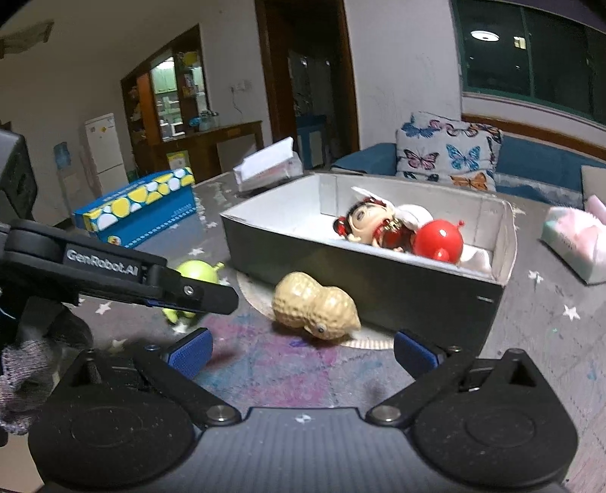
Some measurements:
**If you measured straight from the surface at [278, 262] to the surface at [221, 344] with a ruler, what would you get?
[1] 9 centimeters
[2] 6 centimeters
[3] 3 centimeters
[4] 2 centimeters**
[1] 9 centimeters

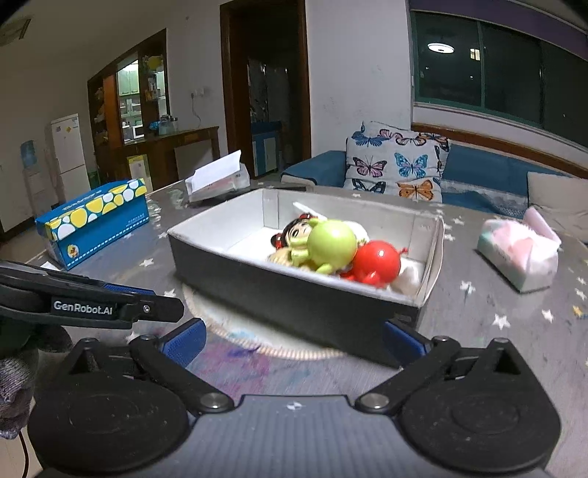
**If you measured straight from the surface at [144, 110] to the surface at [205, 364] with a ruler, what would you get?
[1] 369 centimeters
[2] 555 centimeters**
[1] 369 centimeters

